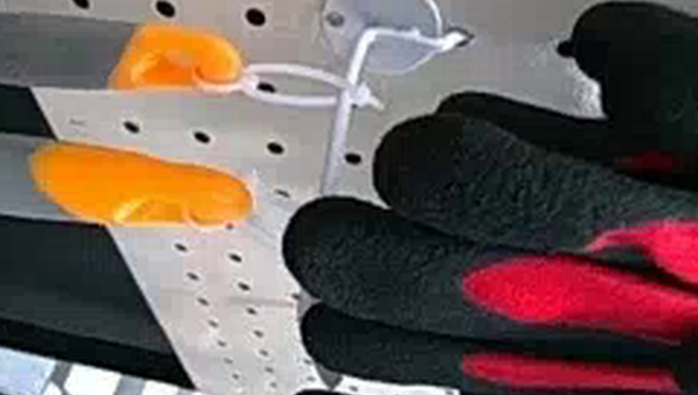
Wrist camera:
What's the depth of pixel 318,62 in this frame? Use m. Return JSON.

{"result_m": 0.192}

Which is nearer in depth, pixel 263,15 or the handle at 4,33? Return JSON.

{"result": "handle at 4,33"}

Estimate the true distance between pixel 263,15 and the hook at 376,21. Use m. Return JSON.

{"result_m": 0.036}

